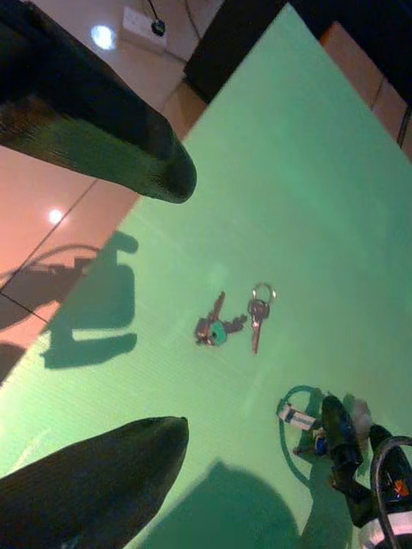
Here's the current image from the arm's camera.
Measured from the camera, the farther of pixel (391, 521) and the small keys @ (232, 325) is the small keys @ (232, 325).
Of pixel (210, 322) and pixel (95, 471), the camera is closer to pixel (95, 471).
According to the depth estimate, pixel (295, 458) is 32.2 centimetres from the camera.
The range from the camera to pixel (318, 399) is 34.8 centimetres.
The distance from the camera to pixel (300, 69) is 43.1 centimetres.
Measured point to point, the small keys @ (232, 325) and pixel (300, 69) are 33.8 centimetres apart.
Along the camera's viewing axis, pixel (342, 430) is 29.6 centimetres out.
